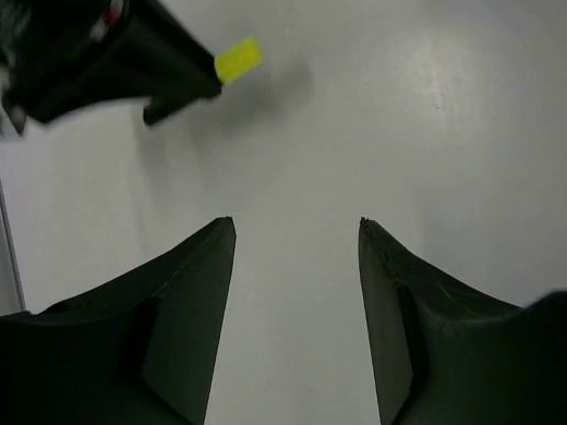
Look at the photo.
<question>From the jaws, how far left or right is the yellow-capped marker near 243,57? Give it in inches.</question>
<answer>Left 1.6in</answer>
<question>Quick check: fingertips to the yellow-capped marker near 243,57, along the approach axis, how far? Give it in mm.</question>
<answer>179mm</answer>
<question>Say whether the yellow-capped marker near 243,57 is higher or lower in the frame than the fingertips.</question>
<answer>Higher</answer>
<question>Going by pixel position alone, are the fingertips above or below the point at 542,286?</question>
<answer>Above</answer>
